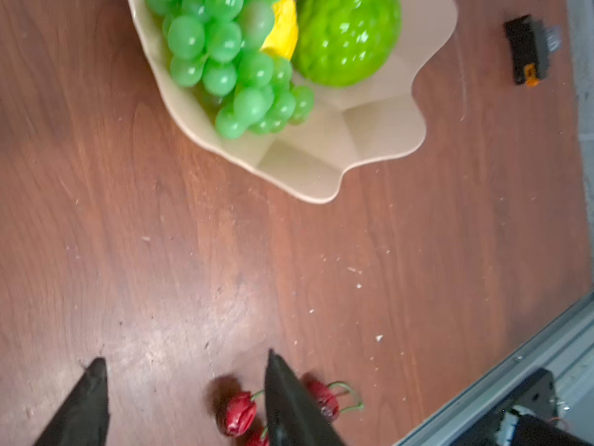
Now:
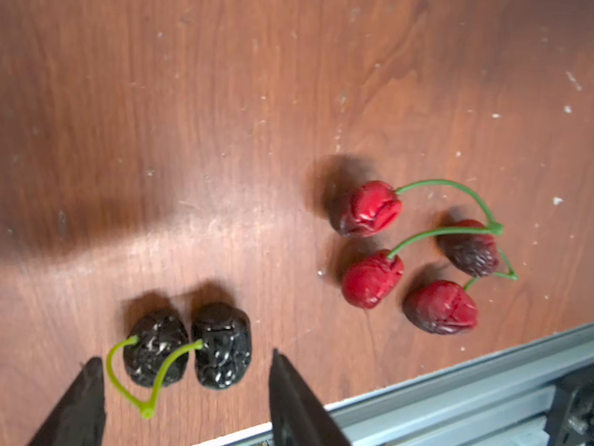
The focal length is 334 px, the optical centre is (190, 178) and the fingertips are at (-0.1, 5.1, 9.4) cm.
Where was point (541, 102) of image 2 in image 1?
[339, 290]
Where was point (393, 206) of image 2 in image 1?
[248, 411]
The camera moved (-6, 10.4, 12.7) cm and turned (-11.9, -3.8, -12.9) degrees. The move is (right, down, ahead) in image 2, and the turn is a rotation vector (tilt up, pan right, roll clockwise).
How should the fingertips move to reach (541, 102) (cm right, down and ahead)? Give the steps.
Same point in image 1: (339, 290)
Lens distortion: small
Corrected for the turn = (339, 290) rotated by (11.9, 3.8, 12.9) degrees = (336, 251)
Shift in x = 336 - 541 = -205 px
Pixels from centre = 336 - 190 = 146 px
Depth = (focal length × move right - pixels from centre × move ahead) / shift = (334 × (-6) - 146 × 12.7) / (-205) = (-2004 - 1854.2) / (-205) = -3858.2 / (-205) = 18.8 cm
Right of the camera ≈ 19.8 cm
Down from the camera ≈ -4.0 cm
From the fingertips = (right, down, depth) - fingertips = (19.8, -4.0, 18.8) - (-0.1, 5.1, 9.4) = (19.9, -9.1, 9.4) cm
Between the fingers? no
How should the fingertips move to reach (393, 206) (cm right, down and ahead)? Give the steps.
Same point in image 1: (248, 411)
Lens distortion: small
Corrected for the turn = (248, 411) rotated by (11.9, 3.8, 12.9) degrees = (222, 330)
Shift in x = 222 - 393 = -171 px
Pixels from centre = 222 - 190 = 32 px
Depth = (focal length × move right - pixels from centre × move ahead) / shift = (334 × (-6) - 32 × 12.7) / (-171) = (-2004 - 406.4) / (-171) = -2410.4 / (-171) = 14.1 cm
Right of the camera = (x - centre x) × depth / focal length = (393 - 190) × 14.1 / 334 = 8.6 cm
Down from the camera = (y - centre y) × depth / focal length = (206 - 178) × 14.1 / 334 = 1.2 cm
From the fingertips = (right, down, depth) - fingertips = (8.6, 1.2, 14.1) - (-0.1, 5.1, 9.4) = (8.7, -3.9, 4.7) cm
Between the fingers? no
